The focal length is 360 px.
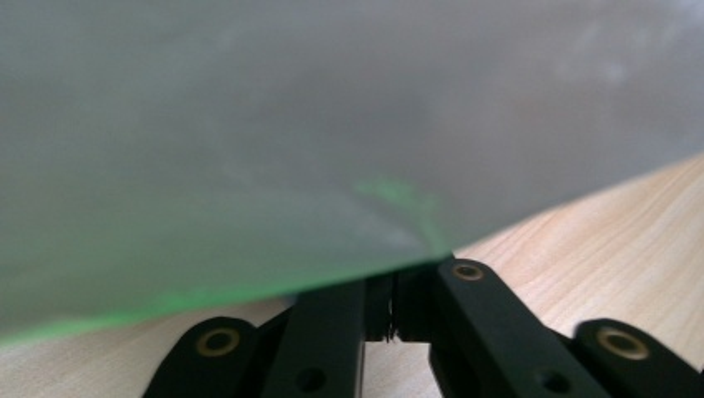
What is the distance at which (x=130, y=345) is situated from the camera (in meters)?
0.09

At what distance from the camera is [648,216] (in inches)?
7.21

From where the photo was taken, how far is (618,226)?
175mm
